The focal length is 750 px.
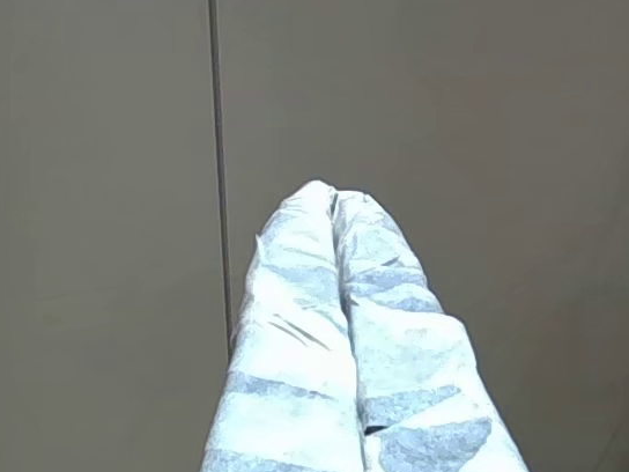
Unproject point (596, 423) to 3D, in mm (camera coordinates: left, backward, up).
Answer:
(-390, -1063, -262)

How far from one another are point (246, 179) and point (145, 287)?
6.93 inches

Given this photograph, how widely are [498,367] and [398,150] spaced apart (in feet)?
1.183

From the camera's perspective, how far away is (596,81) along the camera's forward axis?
685 mm

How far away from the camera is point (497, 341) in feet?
2.962

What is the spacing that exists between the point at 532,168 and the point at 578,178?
51 millimetres

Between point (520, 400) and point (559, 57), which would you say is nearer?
point (559, 57)

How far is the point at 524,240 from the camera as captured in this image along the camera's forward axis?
802 millimetres

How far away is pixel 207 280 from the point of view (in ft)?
2.607

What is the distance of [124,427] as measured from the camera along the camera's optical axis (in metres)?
0.950

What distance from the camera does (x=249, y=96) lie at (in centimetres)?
65.7

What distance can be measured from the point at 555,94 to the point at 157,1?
0.357 meters

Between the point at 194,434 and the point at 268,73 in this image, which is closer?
the point at 268,73

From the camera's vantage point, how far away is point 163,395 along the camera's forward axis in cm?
91.5

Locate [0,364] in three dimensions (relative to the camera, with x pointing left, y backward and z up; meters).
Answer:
(0.366, -0.850, -0.151)

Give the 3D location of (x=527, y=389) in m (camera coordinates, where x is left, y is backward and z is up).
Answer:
(-0.273, -0.982, -0.198)

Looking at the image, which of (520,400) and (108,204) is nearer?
(108,204)

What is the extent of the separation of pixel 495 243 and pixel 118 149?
1.305ft

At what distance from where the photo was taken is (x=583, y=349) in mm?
944

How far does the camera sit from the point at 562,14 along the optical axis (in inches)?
25.20

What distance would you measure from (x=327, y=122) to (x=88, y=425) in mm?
527
